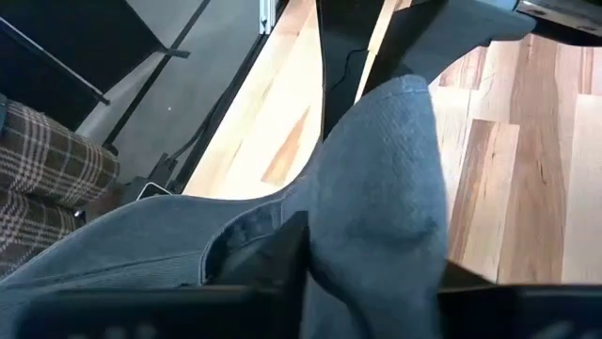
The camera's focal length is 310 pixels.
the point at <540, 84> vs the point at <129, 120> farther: the point at <129, 120>
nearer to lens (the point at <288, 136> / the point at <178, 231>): the point at <178, 231>
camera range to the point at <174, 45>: 2.22 m
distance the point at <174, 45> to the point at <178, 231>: 2.41 m
